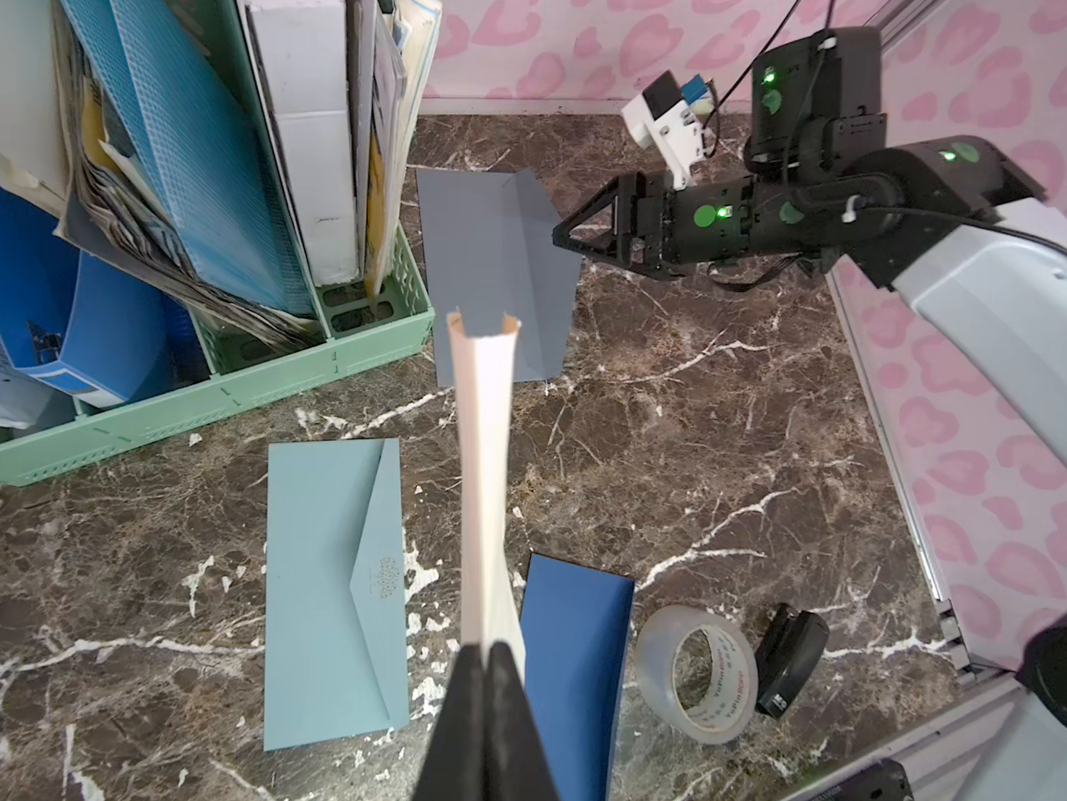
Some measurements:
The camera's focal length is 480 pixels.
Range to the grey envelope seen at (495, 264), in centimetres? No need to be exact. It's roughly 50 centimetres from the lens.
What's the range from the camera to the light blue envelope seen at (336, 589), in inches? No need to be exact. 16 inches, roughly.
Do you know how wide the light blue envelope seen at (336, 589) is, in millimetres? Close to 108 millimetres.
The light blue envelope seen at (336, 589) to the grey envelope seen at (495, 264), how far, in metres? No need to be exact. I'd say 0.32 metres.
